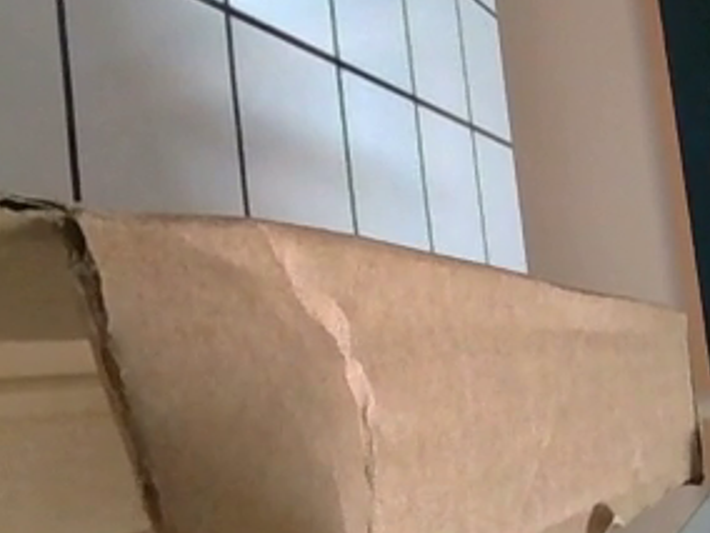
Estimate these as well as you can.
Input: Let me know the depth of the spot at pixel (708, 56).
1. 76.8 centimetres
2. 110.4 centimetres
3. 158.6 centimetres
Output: 1.
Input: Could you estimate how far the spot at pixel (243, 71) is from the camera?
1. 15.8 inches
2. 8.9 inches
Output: 1.
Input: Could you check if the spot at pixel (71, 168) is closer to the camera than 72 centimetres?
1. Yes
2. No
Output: 1.
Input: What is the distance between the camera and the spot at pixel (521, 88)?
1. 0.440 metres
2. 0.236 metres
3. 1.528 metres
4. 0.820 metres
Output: 4.
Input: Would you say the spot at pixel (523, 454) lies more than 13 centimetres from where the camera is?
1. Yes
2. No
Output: 1.
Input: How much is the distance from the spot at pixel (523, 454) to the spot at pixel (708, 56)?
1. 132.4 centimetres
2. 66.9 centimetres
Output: 2.
